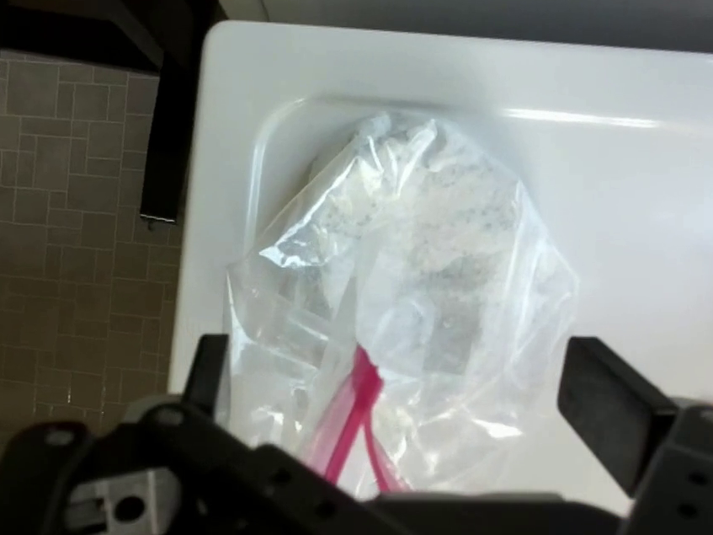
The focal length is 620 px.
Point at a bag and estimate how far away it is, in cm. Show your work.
Pixel: (450, 212)
Opposite edges: (273, 220), (520, 424)
Size in pixels = √((520 − 273)² + (424 − 220)²) = 320 px
True size ≈ 17.1 cm
Depth = focal length × true size / size in pixels = 620 × 17.1 / 320 = 33.1 cm
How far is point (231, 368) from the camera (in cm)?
34.2
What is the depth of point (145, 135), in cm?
125.2
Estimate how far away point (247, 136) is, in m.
0.335
